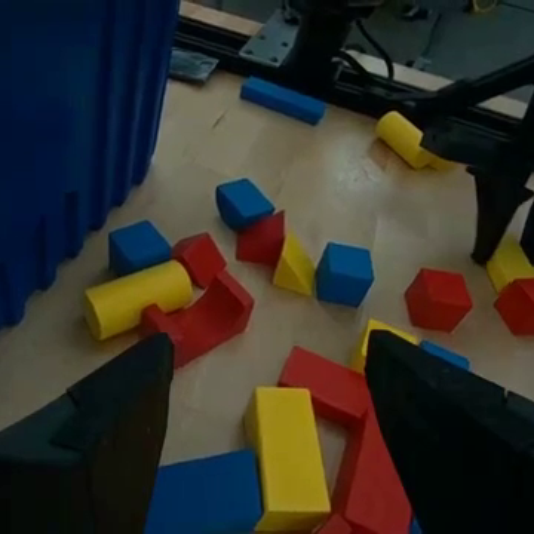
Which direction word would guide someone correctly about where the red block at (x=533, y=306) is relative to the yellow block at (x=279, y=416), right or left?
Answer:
right
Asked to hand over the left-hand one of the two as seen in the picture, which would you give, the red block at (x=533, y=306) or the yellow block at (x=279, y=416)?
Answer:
the yellow block
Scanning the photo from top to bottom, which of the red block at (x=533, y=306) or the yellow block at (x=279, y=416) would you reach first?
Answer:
the red block
